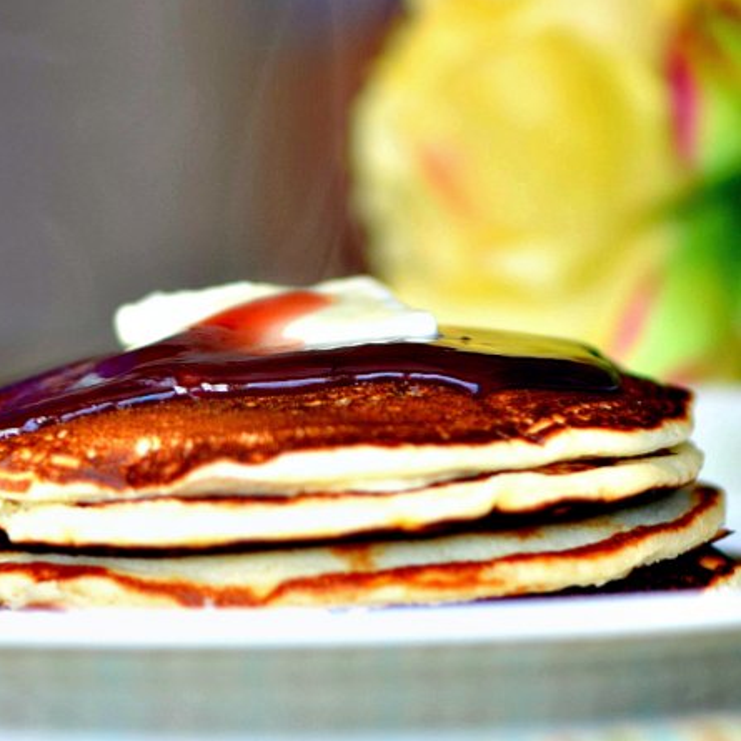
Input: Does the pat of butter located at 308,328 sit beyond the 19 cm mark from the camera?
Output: yep
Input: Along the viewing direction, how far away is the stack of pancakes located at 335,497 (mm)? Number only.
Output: 325
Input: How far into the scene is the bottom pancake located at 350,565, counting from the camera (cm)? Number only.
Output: 32.5
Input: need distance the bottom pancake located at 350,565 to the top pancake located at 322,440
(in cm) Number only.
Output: 1.8
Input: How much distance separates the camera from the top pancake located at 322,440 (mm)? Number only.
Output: 327
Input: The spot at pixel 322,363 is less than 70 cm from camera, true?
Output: yep
